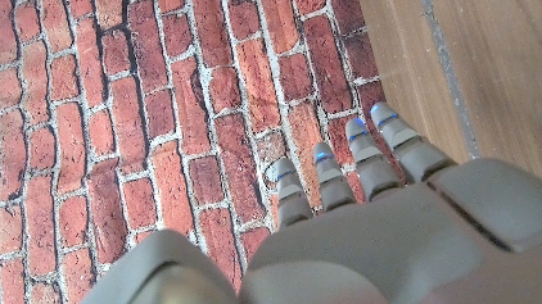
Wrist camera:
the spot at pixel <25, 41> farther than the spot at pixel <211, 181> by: 15 centimeters
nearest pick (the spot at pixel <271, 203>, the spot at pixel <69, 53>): The spot at pixel <271, 203>
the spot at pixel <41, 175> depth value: 69 centimeters
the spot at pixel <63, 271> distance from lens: 66 centimeters
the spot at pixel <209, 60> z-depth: 60 centimeters
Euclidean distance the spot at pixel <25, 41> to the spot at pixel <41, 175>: 29 centimeters
